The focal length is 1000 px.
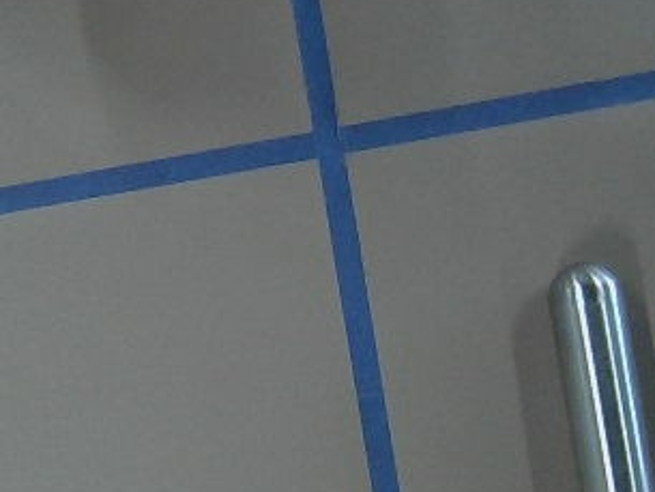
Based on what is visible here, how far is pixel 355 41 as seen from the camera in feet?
1.176

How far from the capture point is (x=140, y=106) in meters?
0.355

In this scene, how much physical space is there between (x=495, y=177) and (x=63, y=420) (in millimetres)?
176

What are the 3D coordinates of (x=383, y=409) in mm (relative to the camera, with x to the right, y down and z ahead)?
(20, 58, 358)

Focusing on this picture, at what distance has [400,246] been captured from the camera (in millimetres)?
359

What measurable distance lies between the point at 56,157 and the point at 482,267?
156 millimetres

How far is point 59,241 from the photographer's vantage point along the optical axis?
0.354 metres

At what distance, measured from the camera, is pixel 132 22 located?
355mm

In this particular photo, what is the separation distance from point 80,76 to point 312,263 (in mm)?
106

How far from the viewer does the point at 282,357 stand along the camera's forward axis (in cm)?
35.7

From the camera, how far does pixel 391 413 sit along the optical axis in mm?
358

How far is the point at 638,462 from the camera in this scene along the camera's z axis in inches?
14.07

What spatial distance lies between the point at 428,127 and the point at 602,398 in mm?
112

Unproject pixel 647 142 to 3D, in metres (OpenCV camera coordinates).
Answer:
(0.109, -0.035, 0.363)

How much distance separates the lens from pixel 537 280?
36.1 cm

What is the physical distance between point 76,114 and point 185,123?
0.129 feet

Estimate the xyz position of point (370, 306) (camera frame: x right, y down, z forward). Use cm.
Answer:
(1.5, 2.1, 35.8)

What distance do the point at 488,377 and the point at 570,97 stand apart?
0.328 feet
